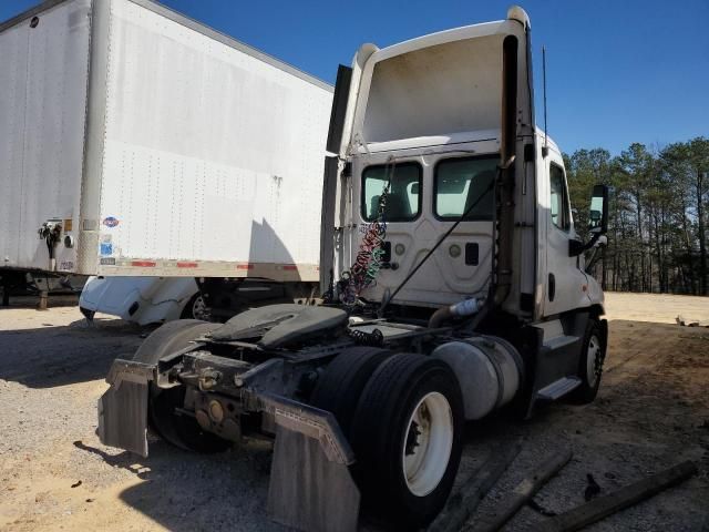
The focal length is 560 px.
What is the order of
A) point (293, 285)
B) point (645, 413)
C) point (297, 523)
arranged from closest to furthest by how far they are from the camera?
1. point (297, 523)
2. point (645, 413)
3. point (293, 285)

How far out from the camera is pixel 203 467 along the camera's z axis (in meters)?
4.17

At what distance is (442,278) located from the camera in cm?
564

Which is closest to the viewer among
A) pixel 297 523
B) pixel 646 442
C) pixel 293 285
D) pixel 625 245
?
pixel 297 523

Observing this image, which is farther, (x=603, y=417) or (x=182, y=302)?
(x=182, y=302)

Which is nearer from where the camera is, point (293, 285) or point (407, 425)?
point (407, 425)

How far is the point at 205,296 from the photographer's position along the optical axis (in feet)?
28.1

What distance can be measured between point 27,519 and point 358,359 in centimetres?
217

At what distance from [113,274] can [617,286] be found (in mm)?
49695

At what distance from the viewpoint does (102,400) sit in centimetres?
397

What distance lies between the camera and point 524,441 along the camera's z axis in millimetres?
4973

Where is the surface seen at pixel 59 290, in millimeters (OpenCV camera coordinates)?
(-8986, 759, 16953)

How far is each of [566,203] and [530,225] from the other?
4.24ft

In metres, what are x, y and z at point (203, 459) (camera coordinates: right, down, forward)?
(-1.17, 1.50, 4.32)

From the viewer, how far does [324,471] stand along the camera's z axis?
2799mm

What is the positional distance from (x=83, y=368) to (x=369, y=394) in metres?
5.89

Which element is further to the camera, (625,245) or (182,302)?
(625,245)

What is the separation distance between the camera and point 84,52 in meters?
5.95

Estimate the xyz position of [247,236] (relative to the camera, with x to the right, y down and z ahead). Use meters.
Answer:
(-1.48, -0.41, 7.69)

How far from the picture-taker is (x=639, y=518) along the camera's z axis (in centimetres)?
352

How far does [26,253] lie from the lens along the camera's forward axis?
21.4 ft

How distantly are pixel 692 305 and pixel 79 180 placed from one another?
81.4 ft

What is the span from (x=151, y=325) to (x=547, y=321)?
7985 millimetres
